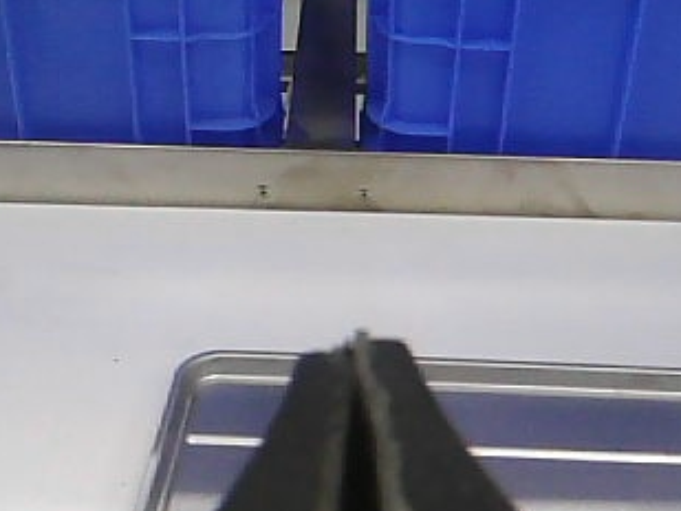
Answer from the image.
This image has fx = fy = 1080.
The camera's distance to pixel (287, 38) is greater than its distance to pixel (569, 327) by 21 cm.
The distance from pixel (38, 384) to pixel (538, 421) is 20 cm.
The camera is separated from pixel (38, 384) by 46 cm.
